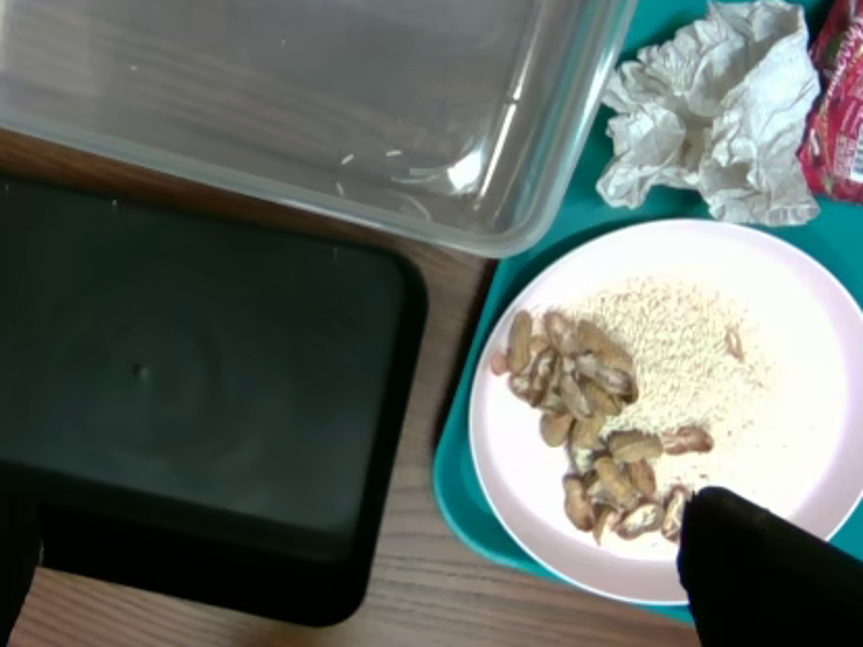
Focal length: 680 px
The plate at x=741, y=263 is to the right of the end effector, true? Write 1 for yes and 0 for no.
1

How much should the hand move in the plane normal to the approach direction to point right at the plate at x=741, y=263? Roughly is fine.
right 172 mm, then down 57 mm

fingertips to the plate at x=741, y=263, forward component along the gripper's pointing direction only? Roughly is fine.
~205 mm

